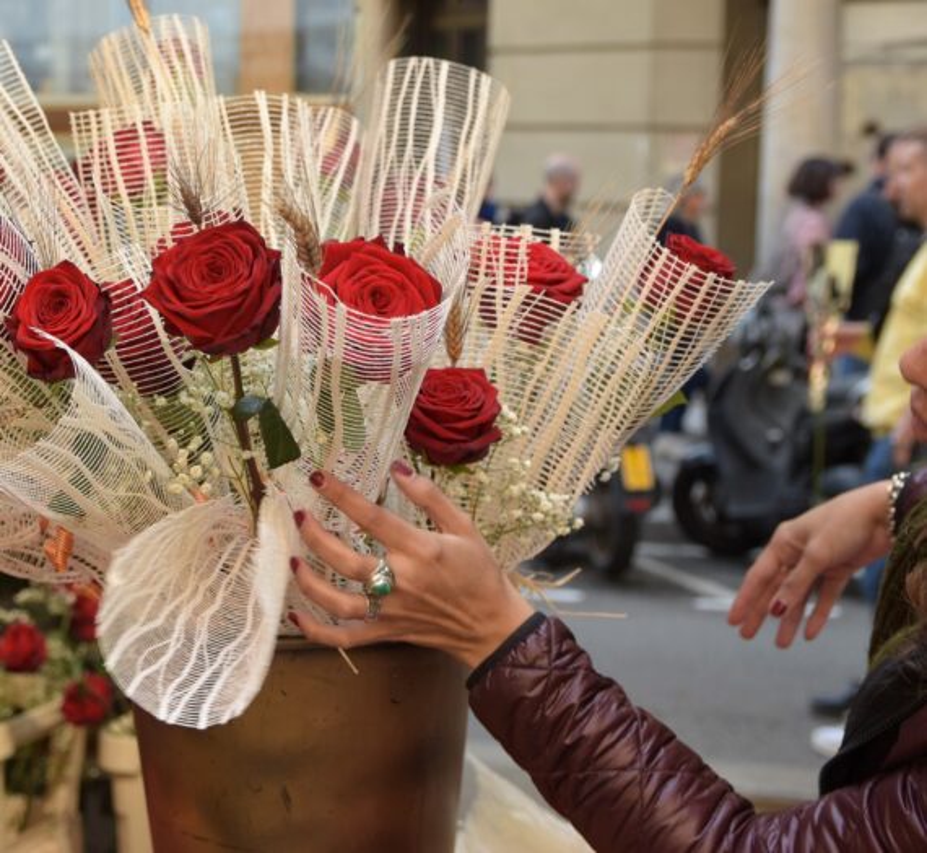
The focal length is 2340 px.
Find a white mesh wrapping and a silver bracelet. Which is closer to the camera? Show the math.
White mesh wrapping: at (584, 360), depth ≈ 156.5 cm
Silver bracelet: at (893, 498), depth ≈ 187.4 cm
Compare the depths: 156.5 < 187.4
Closer to the camera: white mesh wrapping
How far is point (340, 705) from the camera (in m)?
1.50
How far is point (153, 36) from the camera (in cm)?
168.6
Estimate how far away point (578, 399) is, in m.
1.58
